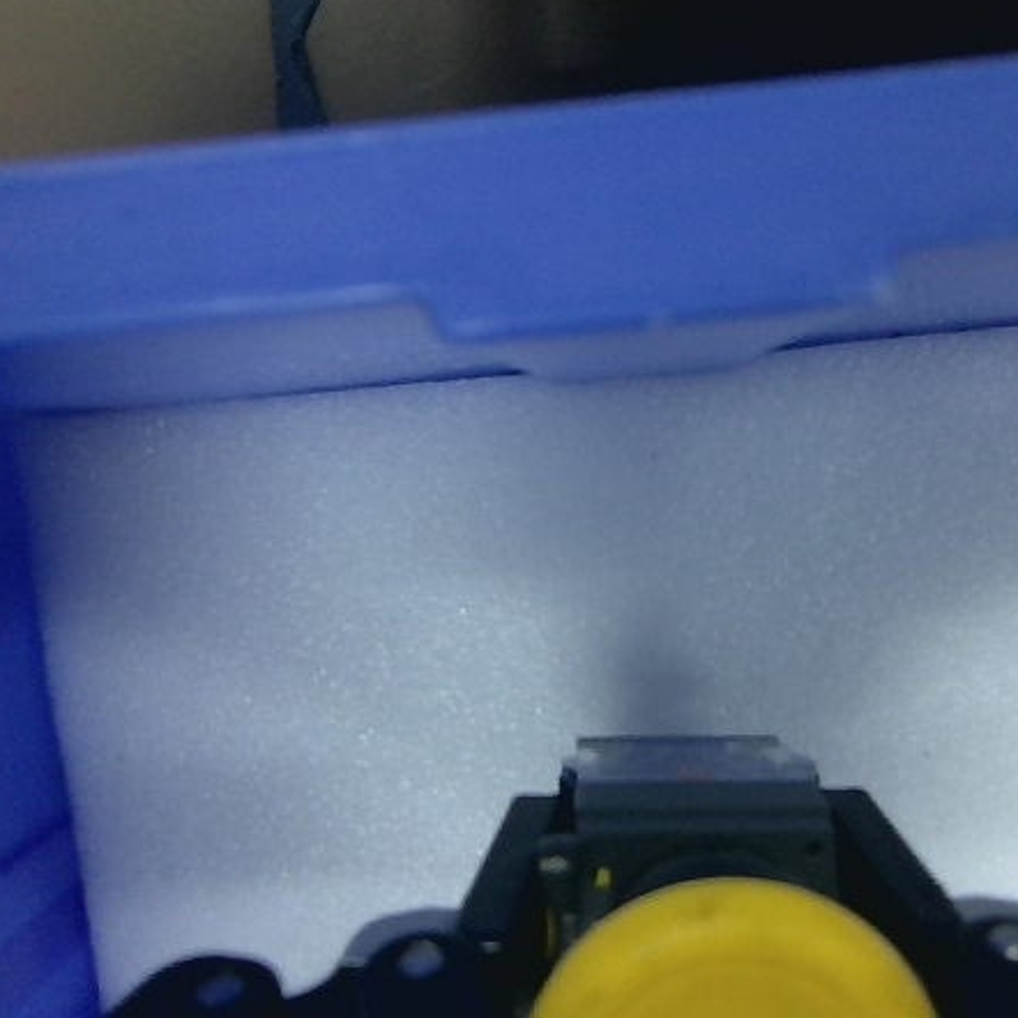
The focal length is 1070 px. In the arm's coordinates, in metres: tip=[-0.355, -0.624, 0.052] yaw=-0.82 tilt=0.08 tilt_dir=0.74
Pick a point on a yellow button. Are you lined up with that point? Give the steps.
Yellow button: pixel (724, 947)
Going straight down, the gripper lands at: (675, 777)
Offset right in the picture ≈ 0.001 m
Offset up in the picture ≈ 0.009 m (as if seen from straight overhead; perspective puts the point's pixel below the landing spot)
Picture right, in the arm's axes = (cos(yaw), sin(yaw)) = (cos(-0.82), sin(-0.82)) = (0.682, -0.731)
Picture up, in the arm's axes = (-sin(yaw), cos(yaw)) = (0.731, 0.682)
Move = offset right · picture right + offset up · picture up = 0.001 · (0.682, -0.731) + 0.009 · (0.731, 0.682) = (0.007, 0.005) m
New position = tip + move = (-0.355, -0.624) + (0.007, 0.005) = (-0.348, -0.619) m
Distance to move = √(0.007² + 0.005²) = 0.009 m
Lined up (within 0.02 m)? 0.009 < 0.02, so yes
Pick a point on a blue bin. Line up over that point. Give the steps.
Blue bin: pixel (728, 224)
Going straight down, the gripper lands at: (675, 777)
Offset right in the picture ≈ -0.002 m
Offset up in the picture ≈ 0.076 m
Picture right, in the arm's axes = (cos(yaw), sin(yaw)) = (cos(-0.82), sin(-0.82)) = (0.682, -0.731)
Picture up, in the arm's axes = (-sin(yaw), cos(yaw)) = (0.731, 0.682)
Move = offset right · picture right + offset up · picture up = -0.002 · (0.682, -0.731) + 0.076 · (0.731, 0.682) = (0.054, 0.053) m
New position = tip + move = (-0.355, -0.624) + (0.054, 0.053) = (-0.301, -0.571) m
Distance to move = √(0.054² + 0.053²) = 0.076 m
Lined up to begin with (within 0.02 m)? 0.076 ≥ 0.02, so no
